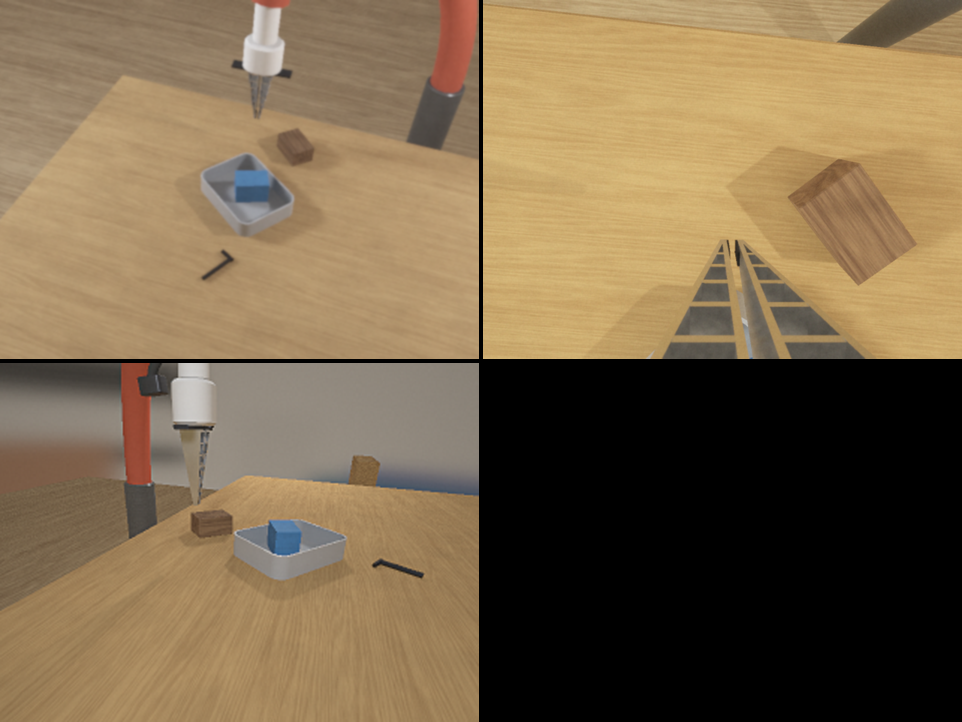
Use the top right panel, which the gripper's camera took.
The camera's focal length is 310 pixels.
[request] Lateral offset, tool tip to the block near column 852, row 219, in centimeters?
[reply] 7.9 right
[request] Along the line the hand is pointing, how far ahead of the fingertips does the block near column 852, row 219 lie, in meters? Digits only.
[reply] 0.038
